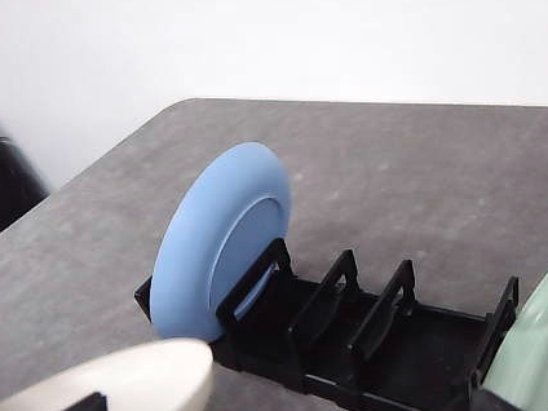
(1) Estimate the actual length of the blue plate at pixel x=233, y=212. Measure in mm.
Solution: 183 mm
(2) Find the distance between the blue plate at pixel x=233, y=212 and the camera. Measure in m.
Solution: 0.466 m
